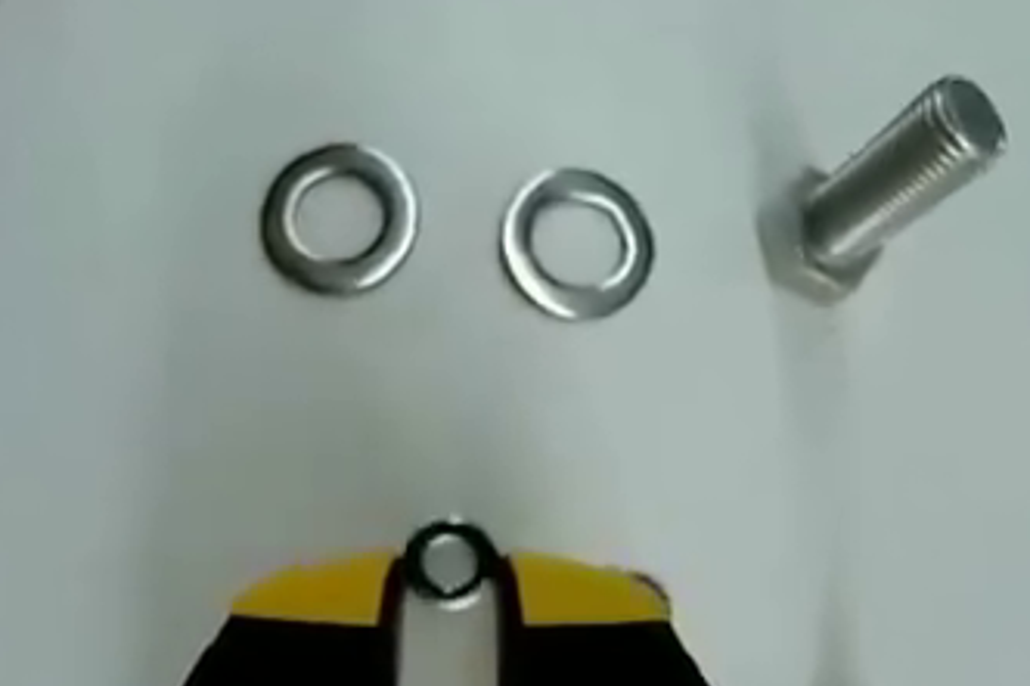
- The gripper's maximum opening is 2 cm. Is the silver washer at (333, 277) too wide to go between the fingers? Reply YES or NO.
= YES.
- The small washer at (445, 532) won't move. To reach it, does the silver washer at (333, 277) go up or down in the image?
= down
- Tell me: right or left, which way does the silver washer at (333, 277) have to move to be centred across the width of the photo?
= right
